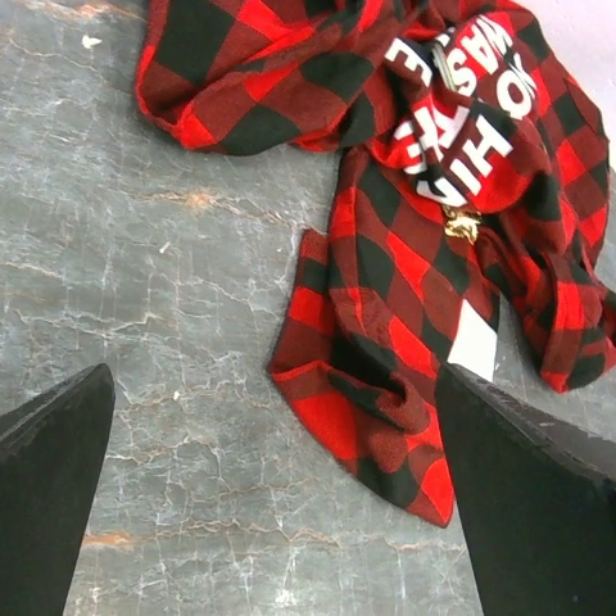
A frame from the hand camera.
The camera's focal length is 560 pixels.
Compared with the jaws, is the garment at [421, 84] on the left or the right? right
